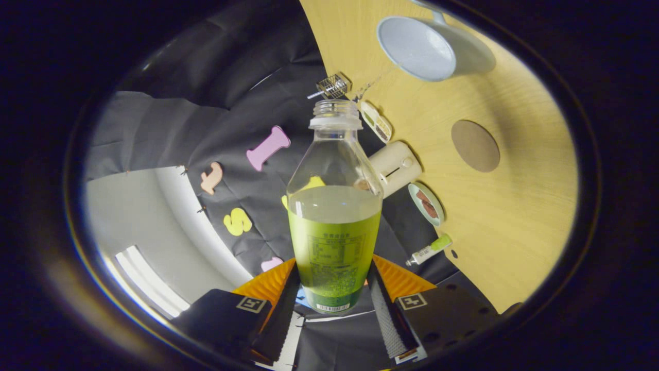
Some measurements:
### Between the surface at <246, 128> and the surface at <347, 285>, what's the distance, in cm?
98.3 cm

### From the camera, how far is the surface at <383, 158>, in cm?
50.4 cm

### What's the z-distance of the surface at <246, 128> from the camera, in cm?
79.2 cm

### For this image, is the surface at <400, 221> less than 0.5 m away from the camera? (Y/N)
N

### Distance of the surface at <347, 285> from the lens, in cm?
9.9 cm

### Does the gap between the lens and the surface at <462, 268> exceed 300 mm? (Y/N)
Y

